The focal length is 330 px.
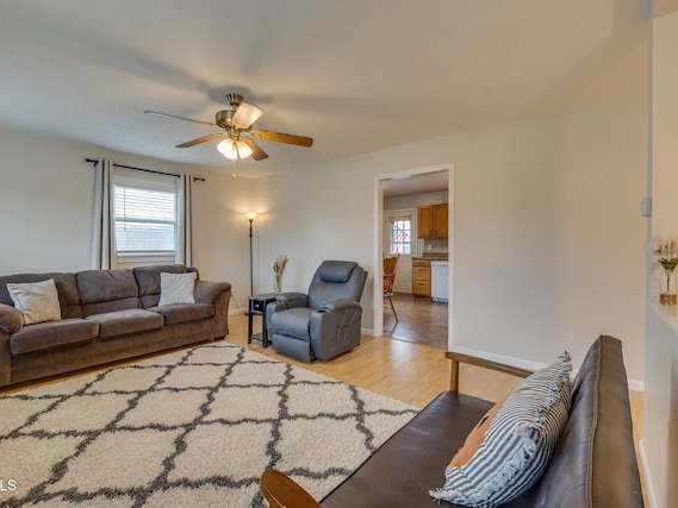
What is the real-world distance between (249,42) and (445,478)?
7.64 ft

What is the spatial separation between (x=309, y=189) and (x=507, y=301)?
3046 mm

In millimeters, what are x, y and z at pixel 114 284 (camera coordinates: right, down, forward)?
(-2565, 353, 3709)

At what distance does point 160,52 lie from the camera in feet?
6.61

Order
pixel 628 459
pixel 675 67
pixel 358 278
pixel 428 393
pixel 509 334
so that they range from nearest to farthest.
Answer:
pixel 628 459, pixel 675 67, pixel 428 393, pixel 509 334, pixel 358 278

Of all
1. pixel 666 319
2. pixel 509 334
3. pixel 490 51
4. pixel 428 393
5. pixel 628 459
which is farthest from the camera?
pixel 509 334

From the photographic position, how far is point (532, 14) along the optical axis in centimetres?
172

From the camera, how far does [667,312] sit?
140 centimetres

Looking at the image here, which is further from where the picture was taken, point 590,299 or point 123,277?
point 123,277

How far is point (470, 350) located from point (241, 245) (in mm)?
3925

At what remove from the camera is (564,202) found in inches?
114

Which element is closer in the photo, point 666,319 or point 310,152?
point 666,319

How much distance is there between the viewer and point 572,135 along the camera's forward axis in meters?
2.84

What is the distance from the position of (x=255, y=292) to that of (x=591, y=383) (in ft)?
17.5

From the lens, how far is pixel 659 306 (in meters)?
1.53

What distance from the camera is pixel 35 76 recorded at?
2.30 m

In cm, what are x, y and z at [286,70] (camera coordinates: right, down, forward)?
(-36, -126, 224)

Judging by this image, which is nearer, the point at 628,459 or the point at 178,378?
the point at 628,459

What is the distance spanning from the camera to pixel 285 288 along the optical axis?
5254 millimetres

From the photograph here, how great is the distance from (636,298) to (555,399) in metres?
2.47

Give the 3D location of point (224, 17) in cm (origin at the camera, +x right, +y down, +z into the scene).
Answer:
(-60, -125, 171)

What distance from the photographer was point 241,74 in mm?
2266

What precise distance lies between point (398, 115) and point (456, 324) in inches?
87.1
